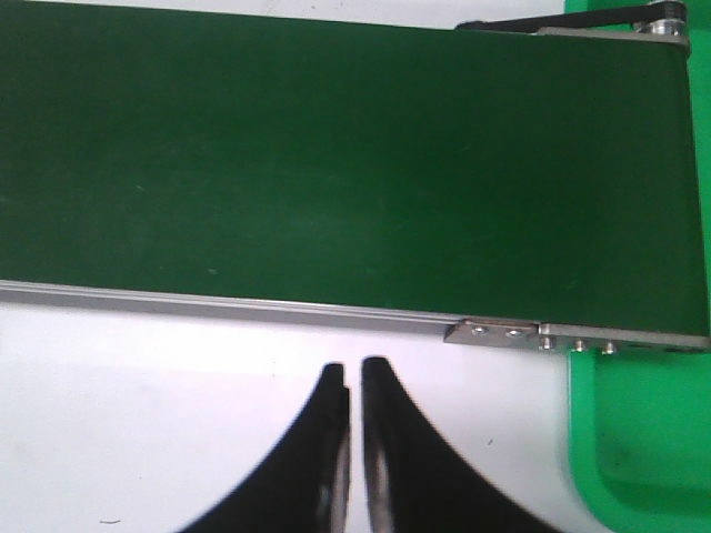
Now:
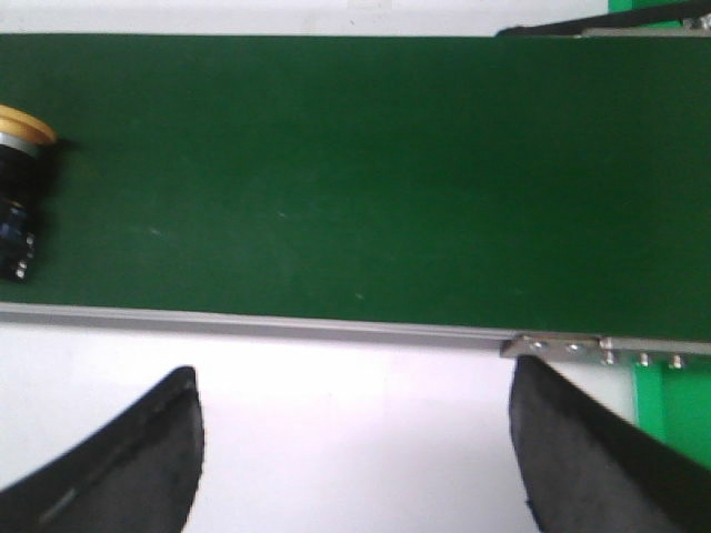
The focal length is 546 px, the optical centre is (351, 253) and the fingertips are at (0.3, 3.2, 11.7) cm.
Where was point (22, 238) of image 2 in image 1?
out of view
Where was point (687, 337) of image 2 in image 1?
[625, 325]
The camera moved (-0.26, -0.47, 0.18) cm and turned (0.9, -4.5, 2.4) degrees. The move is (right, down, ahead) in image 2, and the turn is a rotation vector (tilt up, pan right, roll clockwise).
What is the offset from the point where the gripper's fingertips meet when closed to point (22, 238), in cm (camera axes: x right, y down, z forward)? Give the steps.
Match in image 1: out of view, so can't triangulate
Estimated depth: about 26.7 cm
Right of the camera: about -15.9 cm
Down from the camera: about -0.8 cm
From the fingertips = (right, down, depth) - fingertips = (-15.9, -0.8, 26.7) - (0.3, 3.2, 11.7) = (-16.2, -4.0, 15.0) cm
Would the fingertips close on that exact spot? no
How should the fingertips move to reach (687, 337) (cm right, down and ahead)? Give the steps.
Match in image 1: (625, 325)
Lens distortion: small, but there's too little parallax to triangulate reliably
Estimated depth: about 23.7 cm
Right of the camera: about 14.4 cm
Down from the camera: about 3.6 cm
From the fingertips = (right, down, depth) - fingertips = (14.4, 3.6, 23.7) - (0.3, 3.2, 11.7) = (14.1, 0.4, 12.0) cm
Would the fingertips close on that exact spot? no
